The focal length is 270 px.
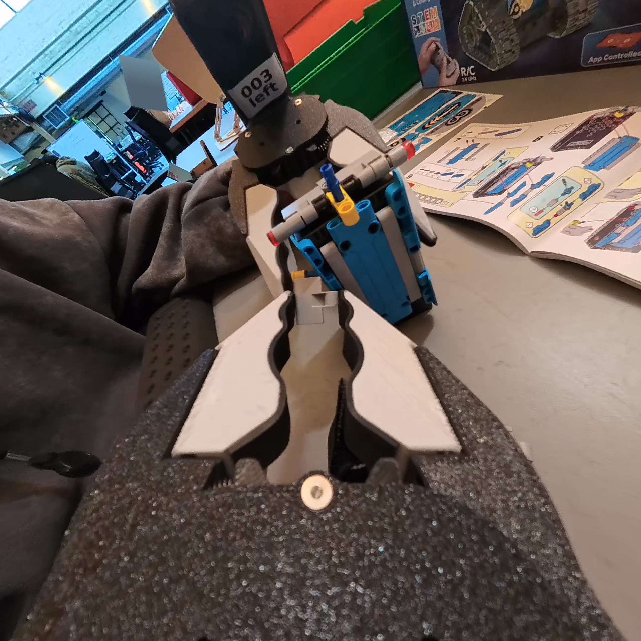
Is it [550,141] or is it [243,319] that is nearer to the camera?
[550,141]

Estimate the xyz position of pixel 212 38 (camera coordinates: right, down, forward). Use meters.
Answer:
(-0.059, -0.153, 0.146)

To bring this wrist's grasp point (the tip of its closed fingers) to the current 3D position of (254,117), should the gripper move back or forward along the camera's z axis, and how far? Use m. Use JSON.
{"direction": "forward", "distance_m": 0.055}

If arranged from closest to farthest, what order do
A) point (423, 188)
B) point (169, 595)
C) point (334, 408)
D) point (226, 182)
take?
point (169, 595) < point (334, 408) < point (423, 188) < point (226, 182)

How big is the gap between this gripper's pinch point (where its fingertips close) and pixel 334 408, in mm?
87

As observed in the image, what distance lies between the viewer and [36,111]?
4.331 m

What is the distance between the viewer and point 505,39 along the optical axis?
0.980 ft

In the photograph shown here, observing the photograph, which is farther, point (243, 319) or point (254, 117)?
point (243, 319)

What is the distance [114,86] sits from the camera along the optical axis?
4.540m

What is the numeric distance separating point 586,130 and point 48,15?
270.97 inches

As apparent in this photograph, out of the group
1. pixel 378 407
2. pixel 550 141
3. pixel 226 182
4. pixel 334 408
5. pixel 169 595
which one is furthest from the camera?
pixel 226 182

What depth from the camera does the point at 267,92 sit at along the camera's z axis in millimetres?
193

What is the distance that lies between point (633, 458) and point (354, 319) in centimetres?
13.1

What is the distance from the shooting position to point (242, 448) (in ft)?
0.210

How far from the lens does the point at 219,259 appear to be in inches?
13.04

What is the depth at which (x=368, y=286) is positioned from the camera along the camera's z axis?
6.15 inches

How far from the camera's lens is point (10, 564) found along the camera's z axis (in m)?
0.180

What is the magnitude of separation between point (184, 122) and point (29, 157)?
14.452 feet

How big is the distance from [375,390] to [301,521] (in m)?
0.039

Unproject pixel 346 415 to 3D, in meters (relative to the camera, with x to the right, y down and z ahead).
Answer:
(0.007, 0.027, 0.077)

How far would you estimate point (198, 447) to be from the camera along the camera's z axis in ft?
0.208

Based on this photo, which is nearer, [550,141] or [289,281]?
[289,281]

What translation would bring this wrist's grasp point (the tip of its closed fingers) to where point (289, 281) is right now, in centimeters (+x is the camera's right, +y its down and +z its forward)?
(-1.8, -0.9, 1.8)

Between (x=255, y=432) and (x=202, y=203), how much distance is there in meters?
0.319

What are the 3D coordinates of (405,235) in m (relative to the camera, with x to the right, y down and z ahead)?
(0.043, -0.043, 0.137)

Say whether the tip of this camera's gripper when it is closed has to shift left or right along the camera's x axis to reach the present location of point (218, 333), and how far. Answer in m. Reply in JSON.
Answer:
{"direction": "left", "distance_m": 0.119}

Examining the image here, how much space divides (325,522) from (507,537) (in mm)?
33
